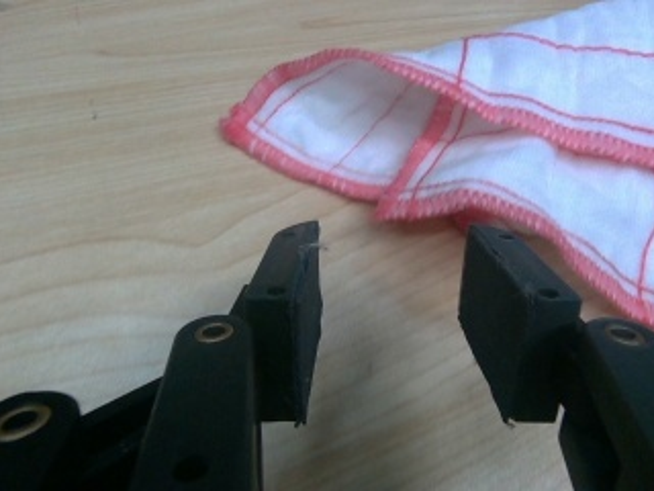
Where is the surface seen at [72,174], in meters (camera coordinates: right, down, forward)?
(-0.089, -0.025, 0.160)

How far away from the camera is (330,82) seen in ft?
0.559

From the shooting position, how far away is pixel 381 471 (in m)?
0.111

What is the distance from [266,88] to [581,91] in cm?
10.9

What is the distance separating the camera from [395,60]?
0.142m

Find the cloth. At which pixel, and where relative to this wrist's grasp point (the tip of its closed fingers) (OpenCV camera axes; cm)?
[573,131], offset (6.2, -4.4, 2.3)

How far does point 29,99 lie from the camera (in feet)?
0.587

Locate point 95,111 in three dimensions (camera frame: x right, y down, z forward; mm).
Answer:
(-90, -52, 177)

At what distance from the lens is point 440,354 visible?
0.421 feet

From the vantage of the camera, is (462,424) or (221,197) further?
(221,197)

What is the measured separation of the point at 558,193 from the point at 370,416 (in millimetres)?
87

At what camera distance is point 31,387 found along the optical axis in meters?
0.121

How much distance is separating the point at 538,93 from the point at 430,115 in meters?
0.044

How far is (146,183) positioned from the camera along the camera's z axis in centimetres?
15.9

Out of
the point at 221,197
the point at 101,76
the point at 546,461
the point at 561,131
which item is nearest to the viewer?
the point at 546,461

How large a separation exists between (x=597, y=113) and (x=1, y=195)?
0.652 feet

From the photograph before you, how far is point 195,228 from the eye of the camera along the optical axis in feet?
0.489

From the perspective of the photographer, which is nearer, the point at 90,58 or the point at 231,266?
the point at 231,266
